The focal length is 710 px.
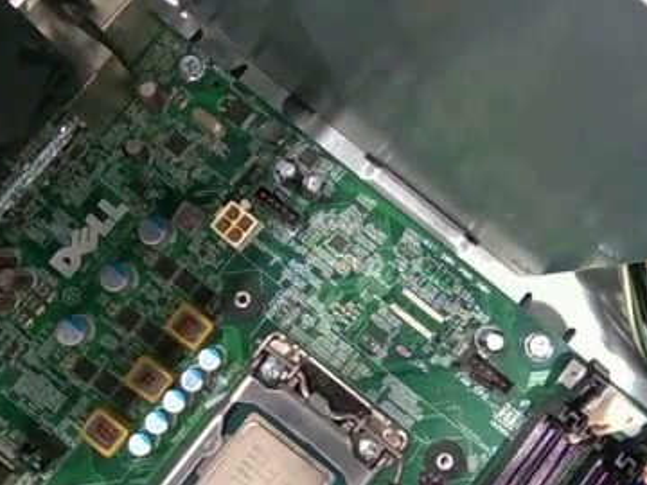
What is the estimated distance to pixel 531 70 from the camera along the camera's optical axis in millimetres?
103

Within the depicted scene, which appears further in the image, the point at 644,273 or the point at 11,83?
the point at 644,273

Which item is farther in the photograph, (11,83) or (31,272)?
(31,272)

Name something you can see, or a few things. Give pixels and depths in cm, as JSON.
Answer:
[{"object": "cpu", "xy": [256, 484], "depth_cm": 20.0}, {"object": "grey metal box", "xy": [554, 29], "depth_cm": 8.9}]

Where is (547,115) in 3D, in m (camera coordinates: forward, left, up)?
(0.112, -0.036, 0.020)

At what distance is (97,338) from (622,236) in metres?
0.15

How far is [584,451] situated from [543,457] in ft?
0.04

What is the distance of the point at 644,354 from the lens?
20.5 centimetres

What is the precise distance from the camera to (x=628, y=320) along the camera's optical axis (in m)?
0.20

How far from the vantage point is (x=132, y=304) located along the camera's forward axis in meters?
0.21

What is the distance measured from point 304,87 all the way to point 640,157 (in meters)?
0.12

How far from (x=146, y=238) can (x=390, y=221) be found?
0.233ft

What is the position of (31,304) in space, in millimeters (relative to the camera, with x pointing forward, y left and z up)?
(210, 84, -18)

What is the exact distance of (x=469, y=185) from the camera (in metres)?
0.18

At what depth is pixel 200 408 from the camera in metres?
0.21

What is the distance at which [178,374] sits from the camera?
0.673ft

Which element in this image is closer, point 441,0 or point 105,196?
point 441,0

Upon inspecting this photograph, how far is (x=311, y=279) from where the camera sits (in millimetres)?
212
